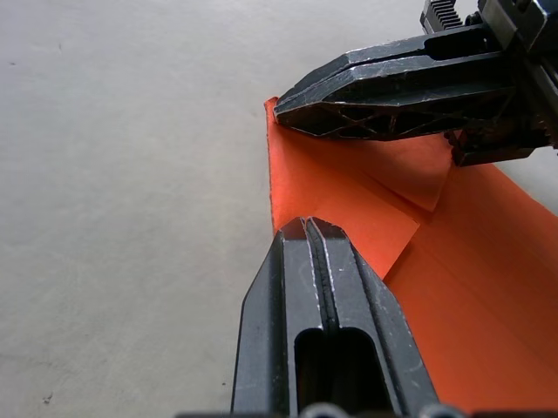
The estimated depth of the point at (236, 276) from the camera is 0.097 m.
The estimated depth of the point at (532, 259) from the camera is 0.131 m.
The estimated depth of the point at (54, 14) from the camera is 0.129 m.
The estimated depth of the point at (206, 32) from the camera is 0.150 m.
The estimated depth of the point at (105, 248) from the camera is 0.091 m.
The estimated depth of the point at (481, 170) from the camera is 0.152 m.
